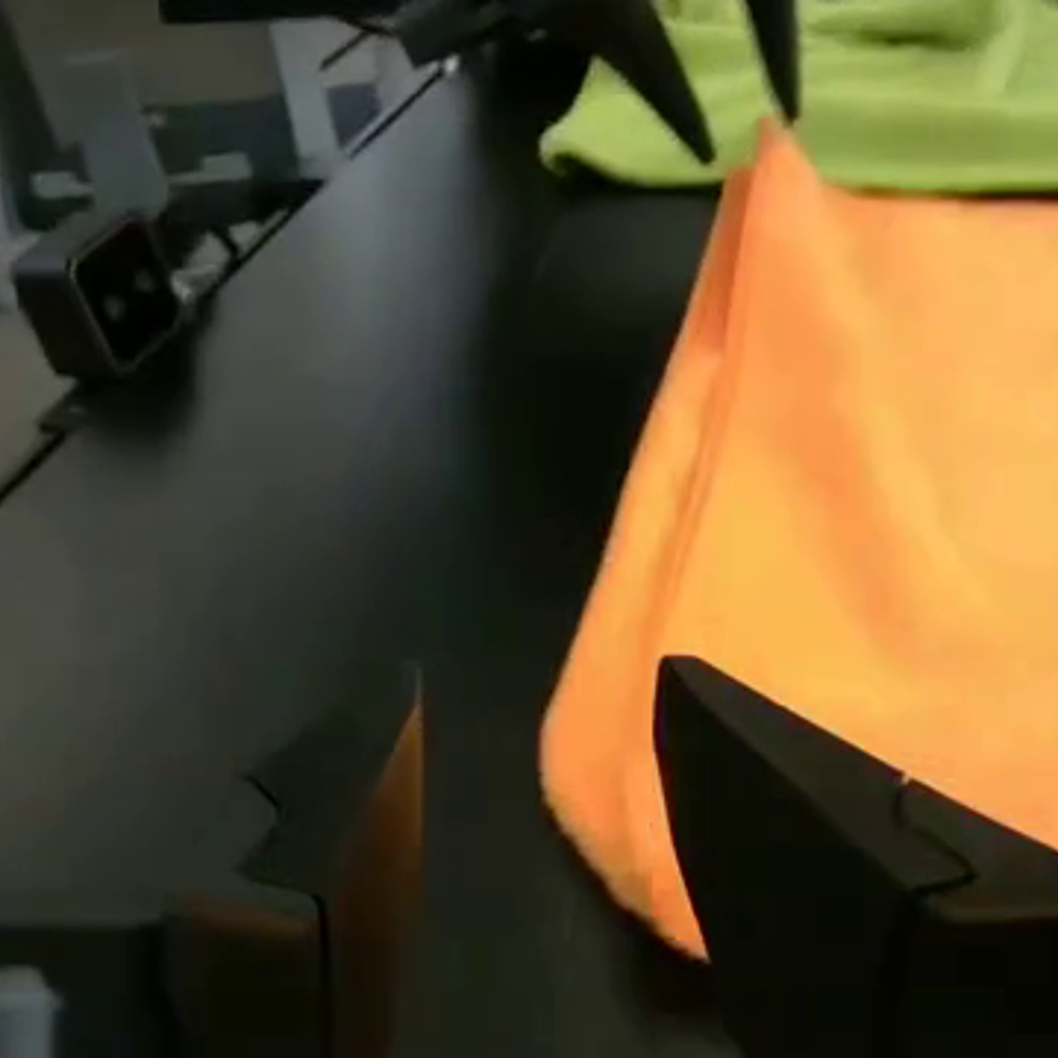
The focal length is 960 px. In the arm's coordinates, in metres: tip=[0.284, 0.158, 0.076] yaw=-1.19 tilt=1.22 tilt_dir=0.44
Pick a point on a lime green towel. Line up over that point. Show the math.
Lime green towel: pixel (965, 92)
Where the gripper would land: (579, 1002)
Gap right in the picture ≈ 0.192 m
Gap up in the picture ≈ 0.339 m
Picture right, in the arm's axes = (cos(yaw), sin(yaw)) = (cos(-1.19), sin(-1.19)) = (0.372, -0.928)
Picture up, in the arm's axes = (-sin(yaw), cos(yaw)) = (0.928, 0.372)
Move = gap right * picture right + gap up * picture up = 0.192 * (0.372, -0.928) + 0.339 * (0.928, 0.372) = (0.386, -0.052) m
New position = tip + move = (0.284, 0.158) + (0.386, -0.052) = (0.670, 0.106) m
Length of the move = sqrt(0.386^2 + (-0.052)^2) = 0.389 m
Lined up to begin with (within 0.02 m)? 0.389 >= 0.02, so no
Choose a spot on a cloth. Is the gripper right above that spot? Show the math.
Cloth: pixel (1000, 524)
Where the gripper would land: (579, 1002)
Gap right in the picture ≈ 0.111 m
Gap up in the picture ≈ 0.103 m
Picture right, in the arm's axes = (cos(yaw), sin(yaw)) = (cos(-1.19), sin(-1.19)) = (0.372, -0.928)
Picture up, in the arm's axes = (-sin(yaw), cos(yaw)) = (0.928, 0.372)
Move = gap right * picture right + gap up * picture up = 0.111 * (0.372, -0.928) + 0.103 * (0.928, 0.372) = (0.137, -0.065) m
New position = tip + move = (0.284, 0.158) + (0.137, -0.065) = (0.421, 0.093) m
Length of the move = sqrt(0.137^2 + (-0.065)^2) = 0.152 m
Lined up (within 0.02 m)? 0.152 >= 0.02, so no
